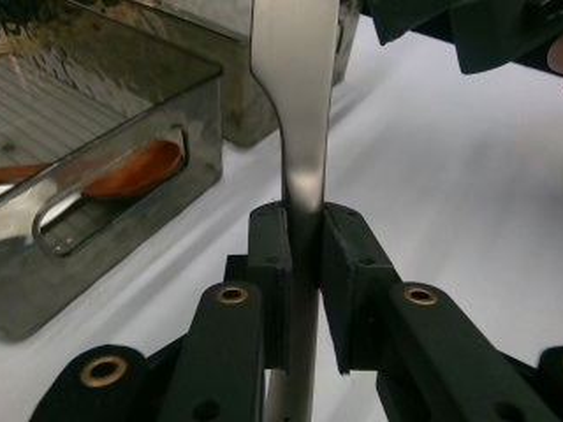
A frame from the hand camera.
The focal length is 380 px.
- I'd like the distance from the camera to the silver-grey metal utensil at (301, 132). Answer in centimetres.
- 9.9 cm.
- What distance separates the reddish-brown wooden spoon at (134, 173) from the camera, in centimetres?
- Close to 20.2 cm.
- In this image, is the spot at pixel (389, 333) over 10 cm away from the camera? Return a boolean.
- False
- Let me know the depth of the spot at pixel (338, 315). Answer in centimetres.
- Estimated at 8.2 cm.
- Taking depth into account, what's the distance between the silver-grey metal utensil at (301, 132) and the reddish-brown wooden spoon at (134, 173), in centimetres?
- They're about 13.3 cm apart.
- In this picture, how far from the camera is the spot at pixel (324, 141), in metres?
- Close to 0.100 m.
